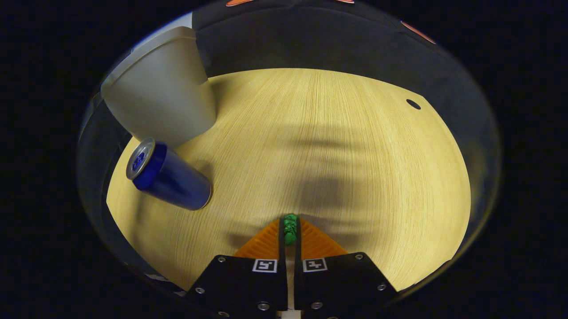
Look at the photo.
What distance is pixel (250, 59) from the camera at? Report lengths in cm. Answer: 38.2
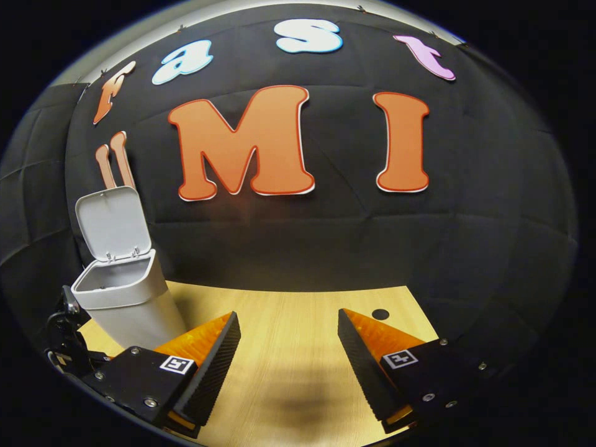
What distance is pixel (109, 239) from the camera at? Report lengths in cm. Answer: 39.9
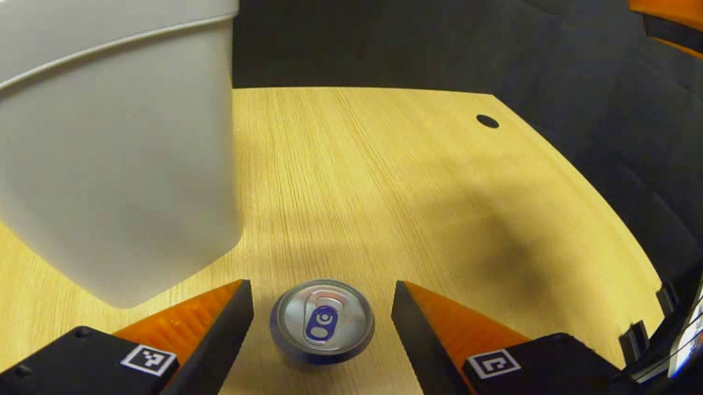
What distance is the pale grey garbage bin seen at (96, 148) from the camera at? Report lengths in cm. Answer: 12.7
